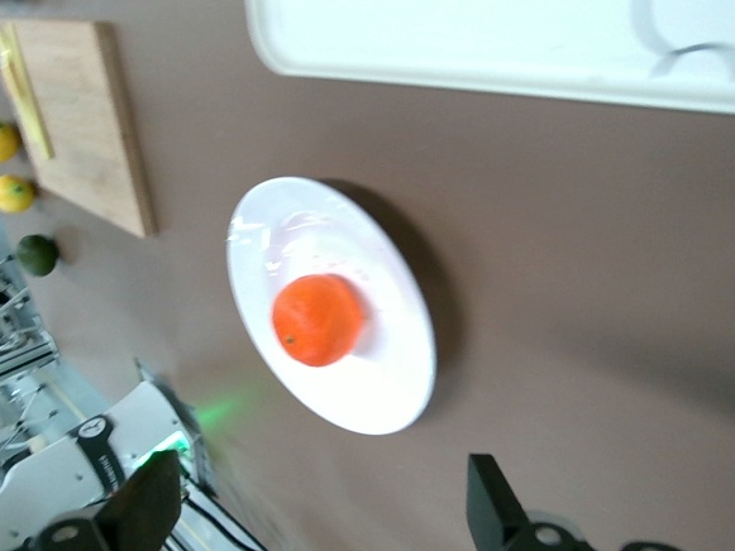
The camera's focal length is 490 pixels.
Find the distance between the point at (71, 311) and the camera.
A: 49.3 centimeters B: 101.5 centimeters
B: 101.5 centimeters

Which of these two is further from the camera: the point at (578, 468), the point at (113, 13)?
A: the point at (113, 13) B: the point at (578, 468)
A: the point at (113, 13)

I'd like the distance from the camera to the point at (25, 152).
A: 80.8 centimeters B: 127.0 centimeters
A: 80.8 centimeters

